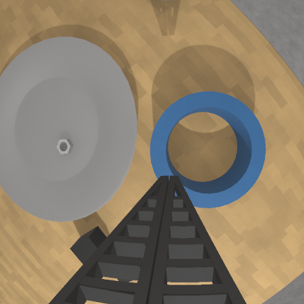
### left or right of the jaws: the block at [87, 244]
I'm going with left.

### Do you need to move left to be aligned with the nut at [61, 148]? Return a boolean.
true

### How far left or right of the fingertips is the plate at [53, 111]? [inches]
About 6in left, I think.

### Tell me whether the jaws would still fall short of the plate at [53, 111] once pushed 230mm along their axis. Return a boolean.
false

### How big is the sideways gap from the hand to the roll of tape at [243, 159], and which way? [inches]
My estimate is 3in right.

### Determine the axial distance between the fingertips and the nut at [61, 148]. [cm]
Still 9cm.

